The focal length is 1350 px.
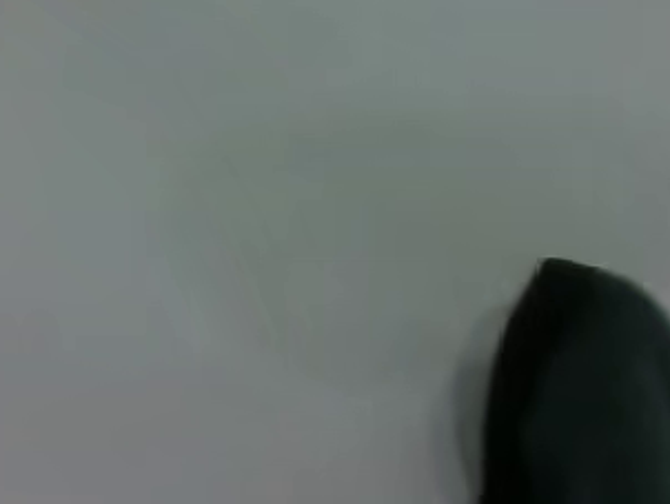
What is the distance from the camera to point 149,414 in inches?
9.05

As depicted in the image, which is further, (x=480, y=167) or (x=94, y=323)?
(x=480, y=167)

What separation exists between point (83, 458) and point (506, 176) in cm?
10.1

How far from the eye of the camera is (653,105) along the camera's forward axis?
286mm

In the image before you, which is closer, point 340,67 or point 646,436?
point 646,436

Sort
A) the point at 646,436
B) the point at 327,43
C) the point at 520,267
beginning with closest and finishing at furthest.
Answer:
the point at 646,436
the point at 520,267
the point at 327,43

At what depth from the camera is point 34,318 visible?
23.8cm

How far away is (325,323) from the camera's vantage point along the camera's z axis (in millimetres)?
245

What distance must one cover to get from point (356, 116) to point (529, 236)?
1.68 inches

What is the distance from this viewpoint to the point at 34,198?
252 mm

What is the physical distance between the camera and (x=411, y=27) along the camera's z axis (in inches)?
11.45

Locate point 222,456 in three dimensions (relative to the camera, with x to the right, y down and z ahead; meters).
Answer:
(-0.019, 0.034, 0.227)

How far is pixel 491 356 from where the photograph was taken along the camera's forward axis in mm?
246

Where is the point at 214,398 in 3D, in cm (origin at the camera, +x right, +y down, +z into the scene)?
(-2.1, 2.5, 23.3)

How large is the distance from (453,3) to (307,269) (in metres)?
0.08

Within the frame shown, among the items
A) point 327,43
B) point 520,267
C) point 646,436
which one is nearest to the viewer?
point 646,436

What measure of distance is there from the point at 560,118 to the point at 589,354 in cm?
6.0

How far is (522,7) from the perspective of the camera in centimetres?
29.8

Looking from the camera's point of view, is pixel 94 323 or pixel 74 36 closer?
pixel 94 323

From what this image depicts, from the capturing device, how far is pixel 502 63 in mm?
288

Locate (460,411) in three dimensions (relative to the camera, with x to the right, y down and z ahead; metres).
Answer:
(0.022, 0.028, 0.238)

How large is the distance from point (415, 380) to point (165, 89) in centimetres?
8.0
